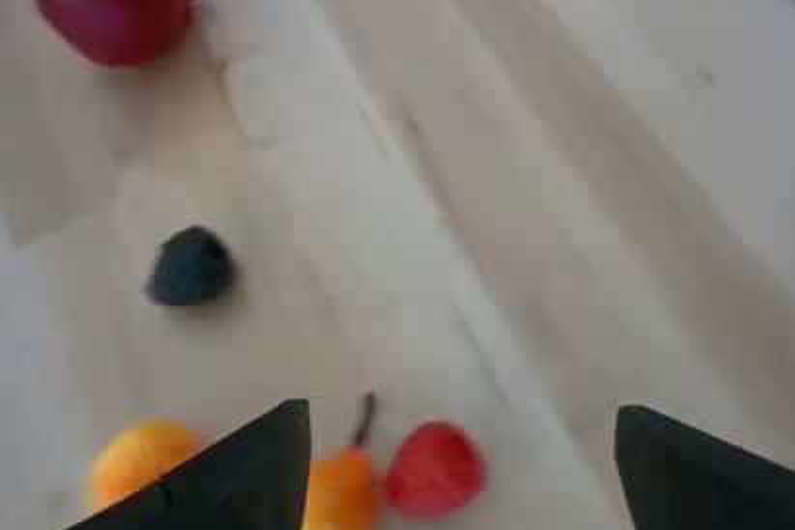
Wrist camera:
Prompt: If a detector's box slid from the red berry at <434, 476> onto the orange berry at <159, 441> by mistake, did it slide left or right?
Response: left

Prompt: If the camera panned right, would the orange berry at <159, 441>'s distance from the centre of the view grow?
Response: yes

